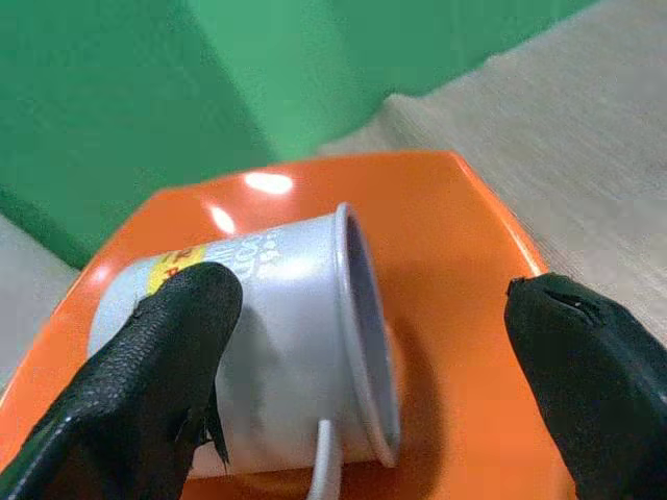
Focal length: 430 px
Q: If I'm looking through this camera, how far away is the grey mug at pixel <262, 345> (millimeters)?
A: 112
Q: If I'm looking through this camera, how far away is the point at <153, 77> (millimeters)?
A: 269
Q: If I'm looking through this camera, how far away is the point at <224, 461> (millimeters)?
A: 115
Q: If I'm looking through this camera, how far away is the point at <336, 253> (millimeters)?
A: 119
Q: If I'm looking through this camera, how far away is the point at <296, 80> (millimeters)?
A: 292
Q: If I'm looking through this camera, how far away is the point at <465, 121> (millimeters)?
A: 300
